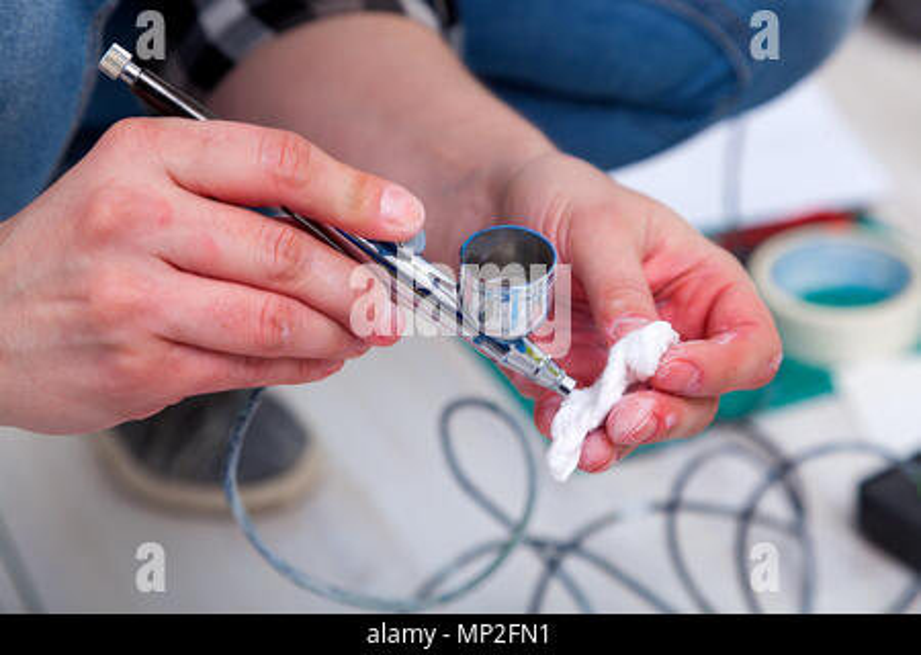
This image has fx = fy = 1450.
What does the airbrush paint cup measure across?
0.030 m
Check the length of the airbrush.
0.151 m
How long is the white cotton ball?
0.051 m
